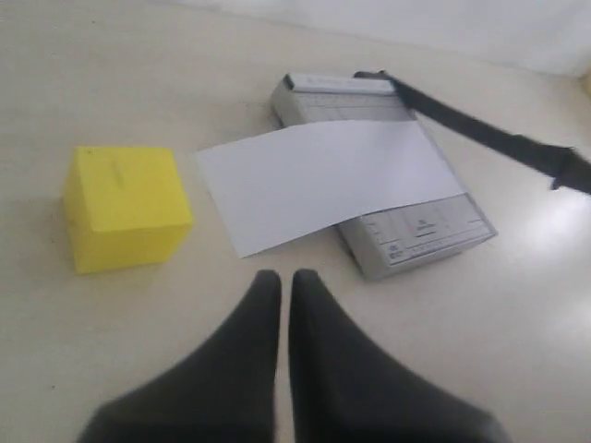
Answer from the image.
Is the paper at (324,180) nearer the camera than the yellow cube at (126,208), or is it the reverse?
the yellow cube
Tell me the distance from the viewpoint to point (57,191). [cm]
32.6 cm
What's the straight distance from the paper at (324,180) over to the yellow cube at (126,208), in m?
0.194 m
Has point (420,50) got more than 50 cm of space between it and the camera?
yes
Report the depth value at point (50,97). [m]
0.368 m
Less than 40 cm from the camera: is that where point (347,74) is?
no
